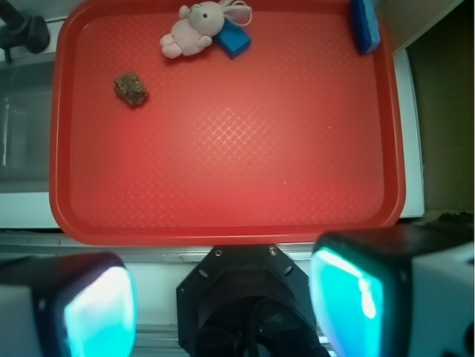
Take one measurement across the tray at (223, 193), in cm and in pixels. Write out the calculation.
Physical size ≈ 41.5 cm
Edge pixels: (51, 123), (399, 123)
Apparent size = 399 - 51 = 348 px
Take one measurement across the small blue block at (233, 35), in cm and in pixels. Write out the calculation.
Physical size ≈ 3.3 cm
Edge pixels: (222, 48), (241, 28)
Apparent size = √((241 - 222)² + (48 - 28)²) = 28 px
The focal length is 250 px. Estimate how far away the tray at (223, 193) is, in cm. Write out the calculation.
Distance from the camera = focal length · physical size / apparent size = 250 · 41.5 / 348 = 29.8 cm
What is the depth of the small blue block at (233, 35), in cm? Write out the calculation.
Distance from the camera = focal length · physical size / apparent size = 250 · 3.3 / 28 = 29.5 cm
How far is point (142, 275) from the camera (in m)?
0.273
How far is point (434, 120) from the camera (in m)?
0.288
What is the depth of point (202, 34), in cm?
26.5
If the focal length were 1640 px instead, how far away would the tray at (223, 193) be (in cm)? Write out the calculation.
Distance from the camera = focal length · physical size / apparent size = 1640 · 41.5 / 348 = 195.6 cm
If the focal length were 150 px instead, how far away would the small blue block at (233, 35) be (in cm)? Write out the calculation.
Distance from the camera = focal length · physical size / apparent size = 150 · 3.3 / 28 = 17.7 cm
